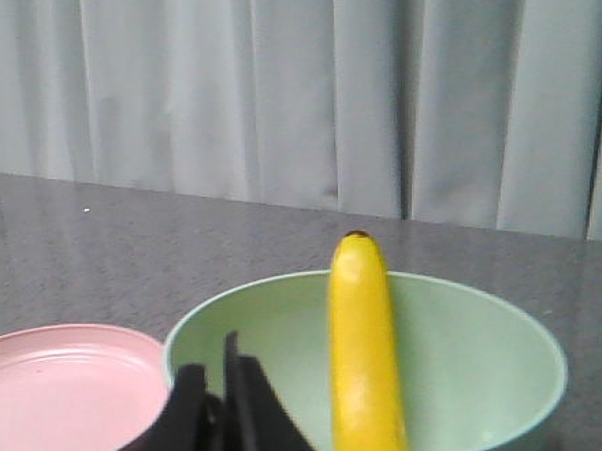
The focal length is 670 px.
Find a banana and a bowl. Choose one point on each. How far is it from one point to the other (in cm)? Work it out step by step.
Banana: pixel (365, 384), depth ≈ 37.5 cm
Bowl: pixel (483, 371), depth ≈ 38.9 cm
Offset in the image plane ≈ 7.1 cm
Depth offset = 38.9 − 37.5 = 1.4 cm
Distance = √(offset in the image plane² + depth offset²) = √(7.1² + 1.4²) = 7.2 cm
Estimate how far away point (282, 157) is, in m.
0.907
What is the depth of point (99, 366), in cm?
53.3
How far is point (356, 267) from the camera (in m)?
0.417
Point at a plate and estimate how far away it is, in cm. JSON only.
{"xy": [30, 412], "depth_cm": 48.6}
